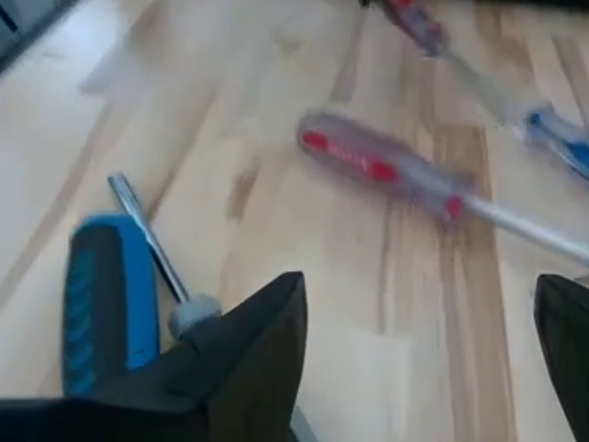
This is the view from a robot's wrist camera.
1. how far is it pixel (569,393) to the blue-and-black handle @ (103,303)
Measure in centimeters.
16.7 cm
2. how far is it pixel (543,378) to pixel (368,229)
Measure in centimeters.
11.0 cm
3. how far is it pixel (97,228) to pixel (255,381)
Measure in centimeters.
17.2 cm
4. how far is it pixel (32,119) to pixel (59,338)
Measure in centimeters.
16.0 cm
